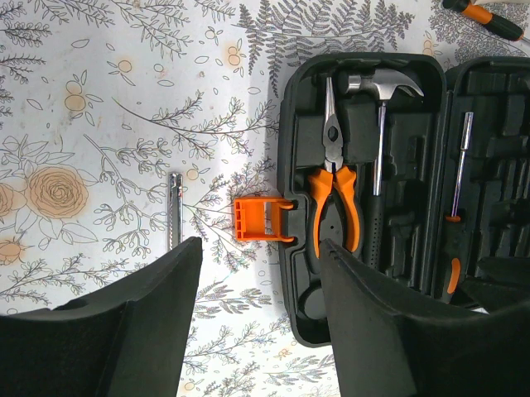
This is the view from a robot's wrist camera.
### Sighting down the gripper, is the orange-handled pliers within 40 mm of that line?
no

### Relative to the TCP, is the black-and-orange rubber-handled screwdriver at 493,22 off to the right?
yes

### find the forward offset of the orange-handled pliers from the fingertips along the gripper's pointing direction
104 mm

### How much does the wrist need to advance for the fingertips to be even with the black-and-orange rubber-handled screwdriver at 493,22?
234 mm

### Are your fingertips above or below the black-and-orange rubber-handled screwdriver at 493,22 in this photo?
below

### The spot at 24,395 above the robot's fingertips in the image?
no

